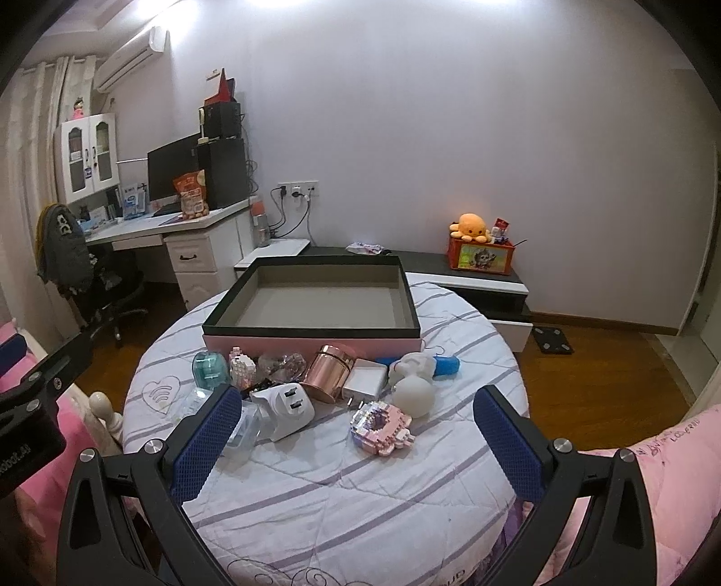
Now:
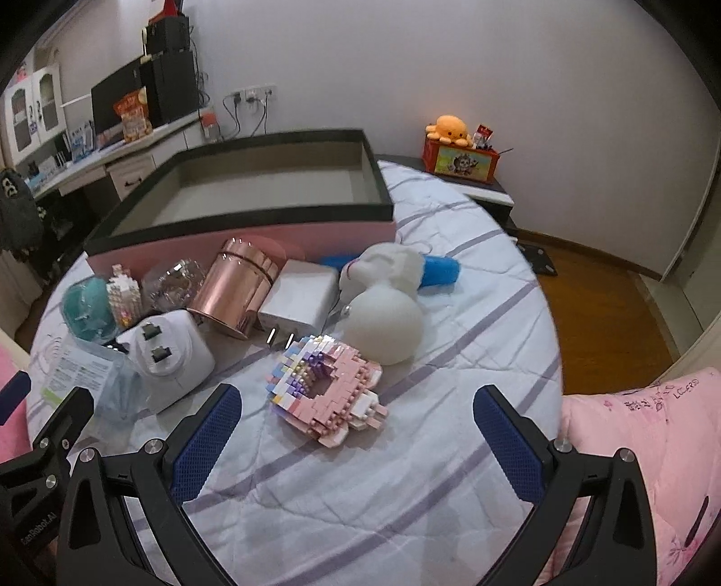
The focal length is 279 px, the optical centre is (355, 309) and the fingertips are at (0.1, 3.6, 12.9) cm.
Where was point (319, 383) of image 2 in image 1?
[379, 424]
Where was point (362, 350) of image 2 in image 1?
[401, 408]
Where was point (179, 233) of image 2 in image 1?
[283, 335]
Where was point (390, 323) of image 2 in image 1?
[416, 395]
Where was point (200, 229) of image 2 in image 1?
[299, 335]
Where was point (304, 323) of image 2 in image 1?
[370, 395]
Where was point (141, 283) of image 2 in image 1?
[257, 362]
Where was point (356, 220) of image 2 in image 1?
[397, 337]
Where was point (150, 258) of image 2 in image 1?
[258, 346]
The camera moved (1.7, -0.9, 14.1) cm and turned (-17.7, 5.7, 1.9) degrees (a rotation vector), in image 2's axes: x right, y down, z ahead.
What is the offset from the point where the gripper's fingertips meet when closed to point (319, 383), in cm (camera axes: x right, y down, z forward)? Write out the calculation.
Match in image 1: (379, 424)
Lens distortion: too large to triangulate
Depth by eye: about 14.6 cm
Right of the camera: about -2.0 cm
Down from the camera: about 4.0 cm
From the fingertips = (right, down, depth) - fingertips = (-2.0, 4.0, 14.6) - (0.1, 3.6, 12.9) = (-2.1, 0.4, 1.7) cm
Between the fingers? no
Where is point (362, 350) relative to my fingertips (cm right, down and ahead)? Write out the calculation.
Match in image 1: (401, 408)
Lens distortion: too large to triangulate
Depth by eye: about 14.6 cm
Right of the camera = (x - centre x) * depth / focal length = (362 - 355) * 14.6 / 279 = 0.4 cm
Down from the camera = (y - centre y) * depth / focal length = (350 - 309) * 14.6 / 279 = 2.1 cm
From the fingertips = (right, down, depth) - fingertips = (0.4, 2.1, 14.6) - (0.1, 3.6, 12.9) = (0.3, -1.5, 1.7) cm
Between the fingers? no
